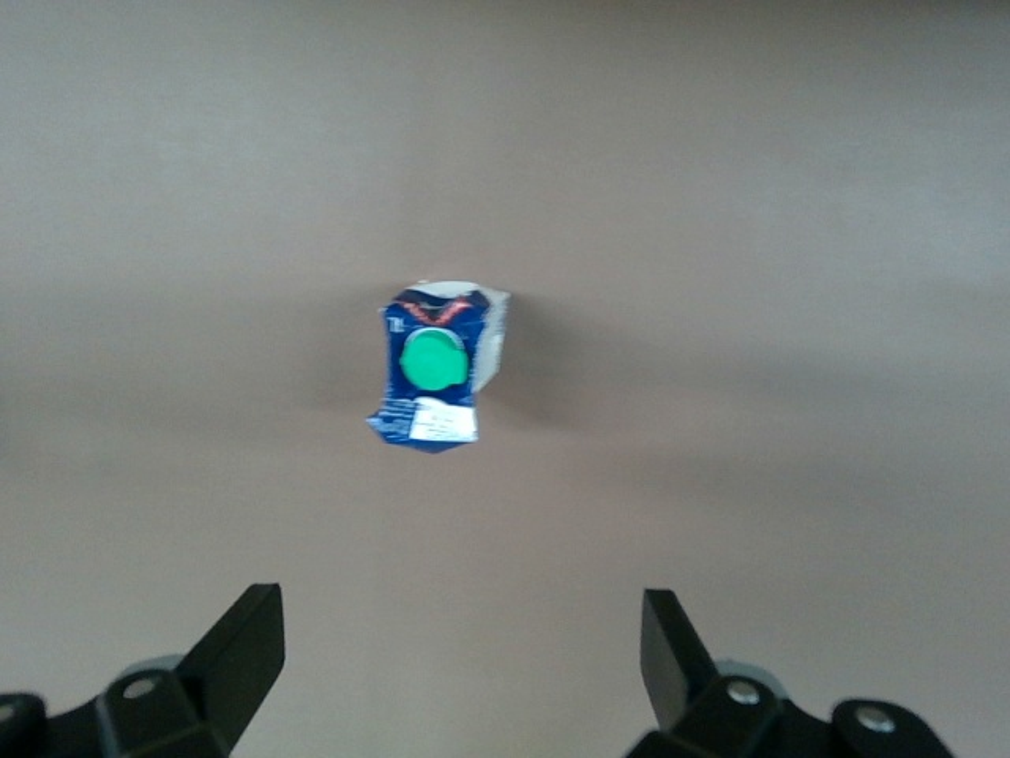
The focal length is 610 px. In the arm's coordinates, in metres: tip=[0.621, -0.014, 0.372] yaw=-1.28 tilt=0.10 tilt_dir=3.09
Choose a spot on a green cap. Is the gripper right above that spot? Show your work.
Green cap: at (433, 359)
Where the gripper would land: (505, 362)
Gap right in the image ≈ -0.034 m
Gap up in the image ≈ 0.036 m
Image right, in the arm's axes = (cos(yaw), sin(yaw)) = (cos(-1.28), sin(-1.28)) = (0.287, -0.958)
Image up, in the arm's axes = (-sin(yaw), cos(yaw)) = (0.958, 0.287)
Move = gap right × image right + gap up × image up = -0.034 × (0.287, -0.958) + 0.036 × (0.958, 0.287) = (0.025, 0.043) m
Target = tip + move = (0.621, -0.014) + (0.025, 0.043) = (0.646, 0.029) m
Distance to move = √(0.025² + 0.043²) = 0.050 m
Lined up (within 0.02 m)? 0.050 ≥ 0.02, so no
